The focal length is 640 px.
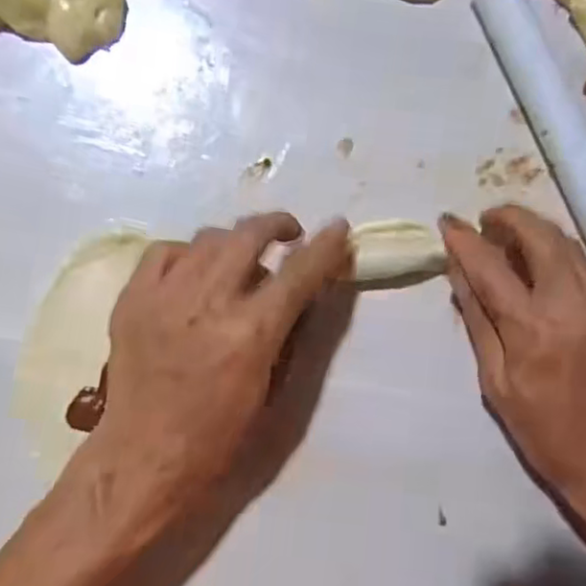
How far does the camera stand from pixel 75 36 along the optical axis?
0.348 m

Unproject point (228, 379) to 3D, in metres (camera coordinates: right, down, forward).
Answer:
(-0.026, 0.036, 0.275)

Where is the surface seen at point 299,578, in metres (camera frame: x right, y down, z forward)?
(0.006, 0.195, 0.441)

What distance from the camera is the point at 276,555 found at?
1.467 ft

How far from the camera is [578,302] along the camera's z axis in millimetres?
287

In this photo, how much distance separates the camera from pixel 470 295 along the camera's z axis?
12.38 inches

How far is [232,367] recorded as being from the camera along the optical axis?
0.899 ft

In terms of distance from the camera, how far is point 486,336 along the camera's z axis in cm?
30.7

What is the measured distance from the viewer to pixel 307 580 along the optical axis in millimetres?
440

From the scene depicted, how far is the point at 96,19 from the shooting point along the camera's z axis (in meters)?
0.346

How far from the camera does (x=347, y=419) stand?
462 millimetres
